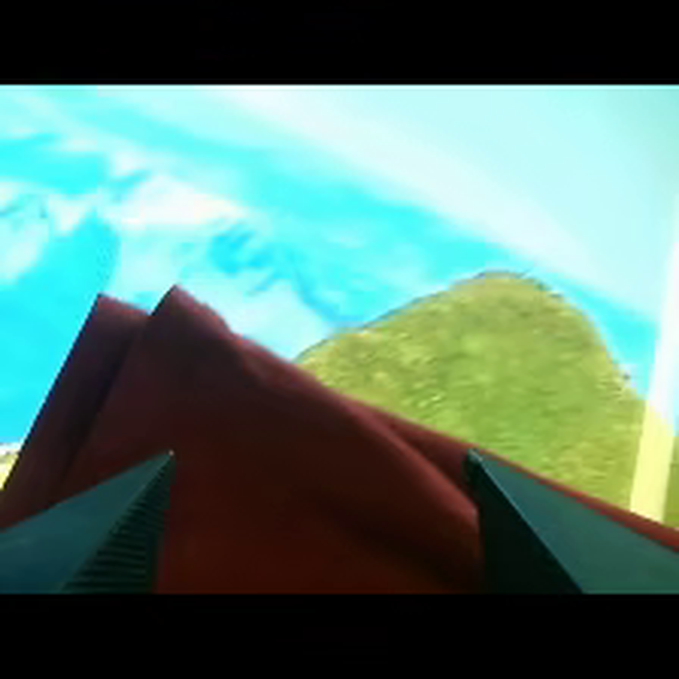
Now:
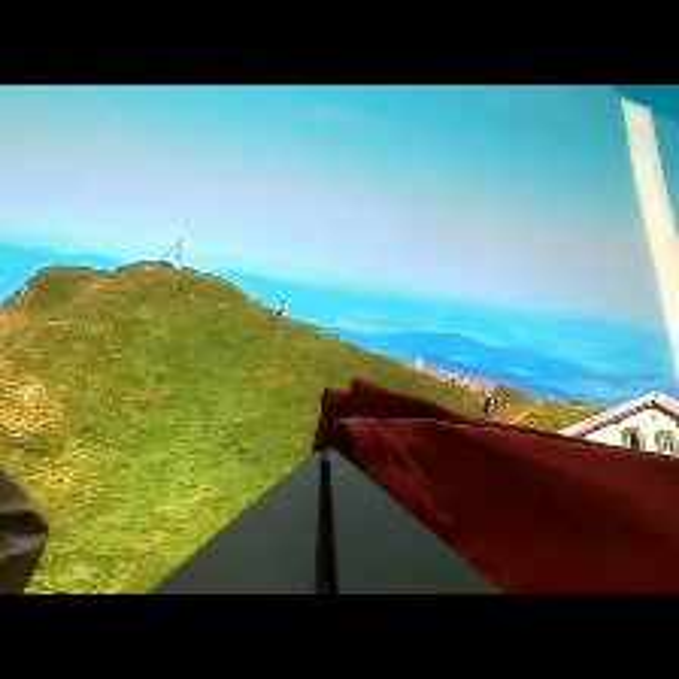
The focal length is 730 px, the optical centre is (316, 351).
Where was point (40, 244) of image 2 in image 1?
out of view
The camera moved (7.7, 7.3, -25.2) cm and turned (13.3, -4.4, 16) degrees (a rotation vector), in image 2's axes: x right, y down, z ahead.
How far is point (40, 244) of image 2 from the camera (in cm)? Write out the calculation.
Same point in image 1: out of view, so can't triangulate
Estimated depth ≈ 55.7 cm
